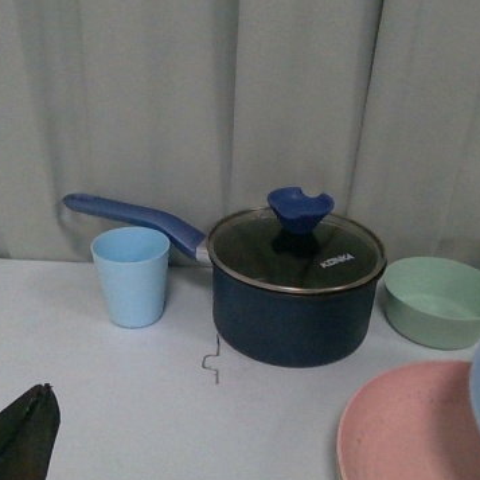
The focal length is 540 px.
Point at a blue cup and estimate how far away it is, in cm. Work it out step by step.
Location: (125, 289)
Opposite edges: (131, 227), (131, 327)
Size in pixels = 327 − 227 = 100 px
Actual size ≈ 10.2 cm
Distance from the camera = focal length × actual size ÷ size in pixels = 540 × 10.2 ÷ 100 = 55.1 cm
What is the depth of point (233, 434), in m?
0.433
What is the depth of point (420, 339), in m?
0.531
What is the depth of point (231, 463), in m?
0.407
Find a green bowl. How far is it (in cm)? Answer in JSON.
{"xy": [441, 303], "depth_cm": 59.0}
